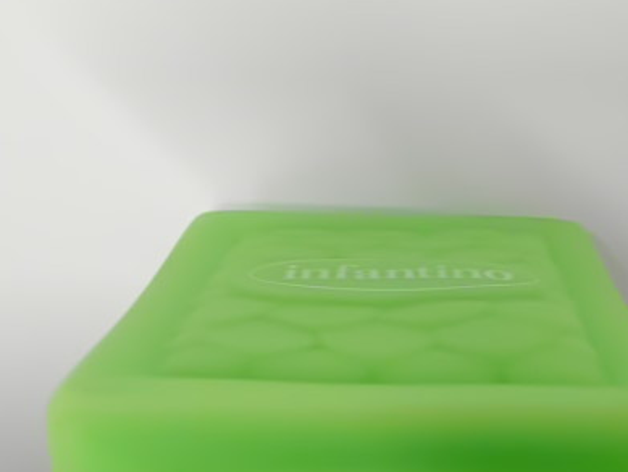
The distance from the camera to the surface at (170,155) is 0.118 m.
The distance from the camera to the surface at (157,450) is 0.069 m.
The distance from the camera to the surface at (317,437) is 0.068 m.
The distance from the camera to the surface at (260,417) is 0.068 m.
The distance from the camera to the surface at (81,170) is 0.120 m.
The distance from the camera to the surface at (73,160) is 0.119 m.
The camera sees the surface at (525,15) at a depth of 0.108 m.
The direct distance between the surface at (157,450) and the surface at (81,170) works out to 0.060 m.
